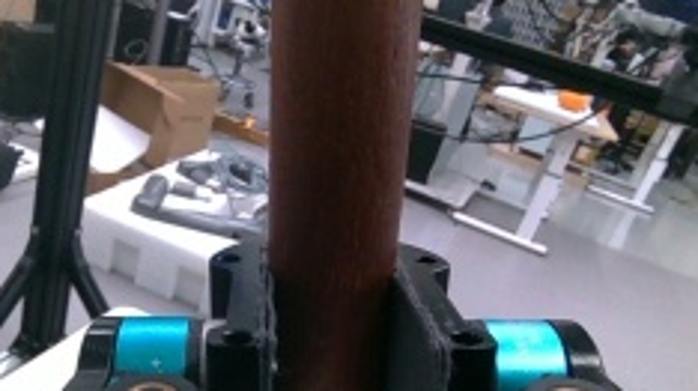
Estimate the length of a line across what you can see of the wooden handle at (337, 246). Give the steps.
Physical size ≈ 1.9 cm
Endpoints: (268, 239), (396, 252)
Size in pixels = √((396 − 268)² + (252 − 239)²) = 129 px
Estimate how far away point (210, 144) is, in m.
3.028
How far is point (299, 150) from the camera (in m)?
0.087
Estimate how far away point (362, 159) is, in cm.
8.6
